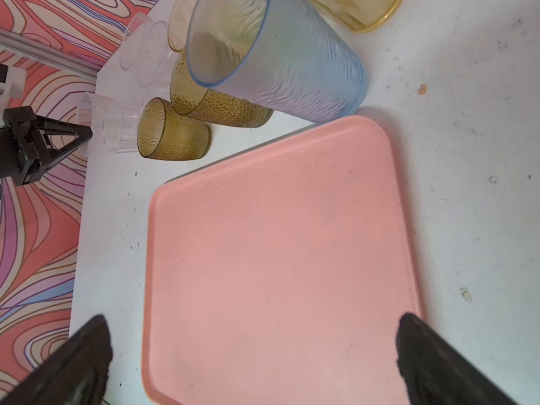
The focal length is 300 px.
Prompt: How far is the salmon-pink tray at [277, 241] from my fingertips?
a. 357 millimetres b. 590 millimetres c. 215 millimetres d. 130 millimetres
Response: c

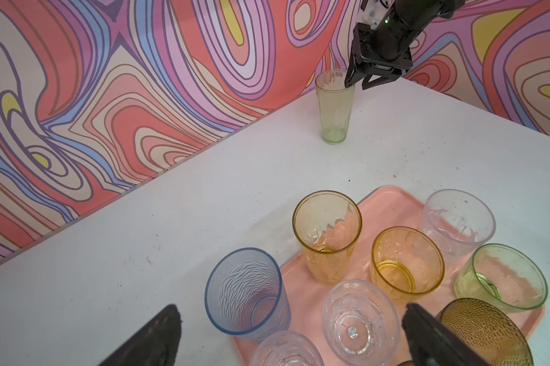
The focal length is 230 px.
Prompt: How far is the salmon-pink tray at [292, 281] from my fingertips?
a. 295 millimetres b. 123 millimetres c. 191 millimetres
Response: a

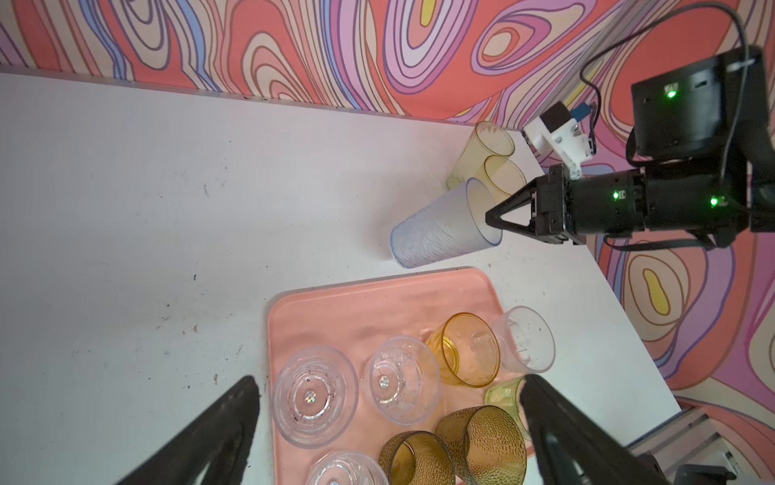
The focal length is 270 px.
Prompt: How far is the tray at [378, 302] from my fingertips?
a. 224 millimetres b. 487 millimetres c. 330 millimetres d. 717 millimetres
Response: c

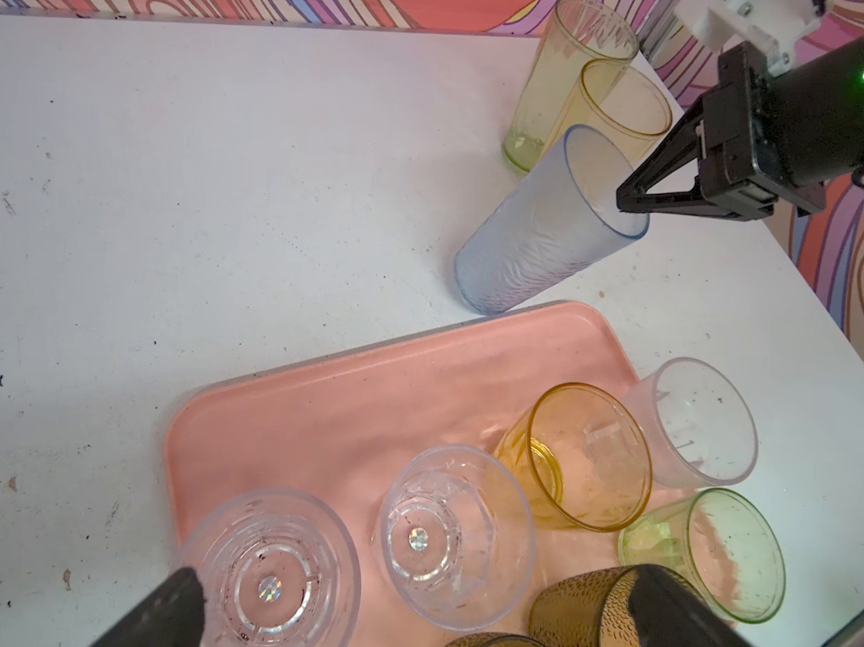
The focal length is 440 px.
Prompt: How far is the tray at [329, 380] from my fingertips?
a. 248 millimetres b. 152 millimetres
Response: a

